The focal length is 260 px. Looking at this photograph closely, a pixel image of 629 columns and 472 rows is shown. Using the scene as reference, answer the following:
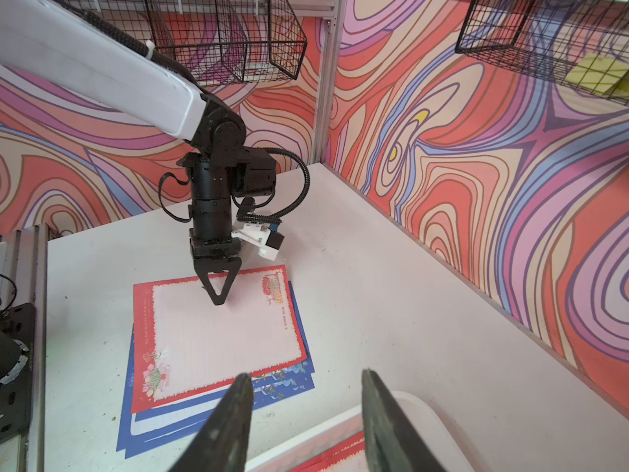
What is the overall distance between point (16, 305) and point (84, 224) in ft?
0.76

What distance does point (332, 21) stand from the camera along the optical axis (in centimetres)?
66.4

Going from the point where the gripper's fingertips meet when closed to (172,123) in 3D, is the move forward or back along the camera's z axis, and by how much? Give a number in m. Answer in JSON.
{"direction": "forward", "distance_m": 0.200}

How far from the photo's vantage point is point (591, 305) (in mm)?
456

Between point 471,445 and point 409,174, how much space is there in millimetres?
507

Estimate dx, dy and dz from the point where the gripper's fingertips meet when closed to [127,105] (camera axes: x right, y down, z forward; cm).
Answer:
(-18.9, -17.4, 16.9)

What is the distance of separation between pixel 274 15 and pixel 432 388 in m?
0.74

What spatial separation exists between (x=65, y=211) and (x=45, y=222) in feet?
0.14

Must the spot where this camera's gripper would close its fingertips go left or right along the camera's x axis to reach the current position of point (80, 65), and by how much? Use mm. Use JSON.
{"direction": "left", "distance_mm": 206}

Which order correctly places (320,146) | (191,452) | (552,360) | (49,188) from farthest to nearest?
(320,146)
(49,188)
(552,360)
(191,452)

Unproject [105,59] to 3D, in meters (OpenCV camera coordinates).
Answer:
(-0.190, -0.151, 0.237)

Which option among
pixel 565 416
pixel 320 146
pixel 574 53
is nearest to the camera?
pixel 574 53

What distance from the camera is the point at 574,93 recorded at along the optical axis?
39.6cm

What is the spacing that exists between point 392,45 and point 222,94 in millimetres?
409

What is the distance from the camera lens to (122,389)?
367 mm

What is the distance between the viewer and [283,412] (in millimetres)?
369

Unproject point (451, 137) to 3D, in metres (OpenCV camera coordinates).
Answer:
(0.286, -0.193, 0.558)

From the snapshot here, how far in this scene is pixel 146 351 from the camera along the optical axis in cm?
40.5

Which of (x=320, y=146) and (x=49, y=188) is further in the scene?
(x=320, y=146)

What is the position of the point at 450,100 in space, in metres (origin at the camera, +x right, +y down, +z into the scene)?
(0.274, -0.256, 0.539)

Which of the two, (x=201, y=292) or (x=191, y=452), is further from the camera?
(x=201, y=292)

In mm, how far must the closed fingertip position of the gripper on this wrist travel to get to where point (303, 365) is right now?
350

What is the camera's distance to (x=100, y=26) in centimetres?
23.7

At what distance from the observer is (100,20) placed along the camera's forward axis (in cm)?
23.8

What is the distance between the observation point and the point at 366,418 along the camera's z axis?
0.09 metres

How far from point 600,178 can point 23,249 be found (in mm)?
1013

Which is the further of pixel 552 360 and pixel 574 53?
pixel 552 360
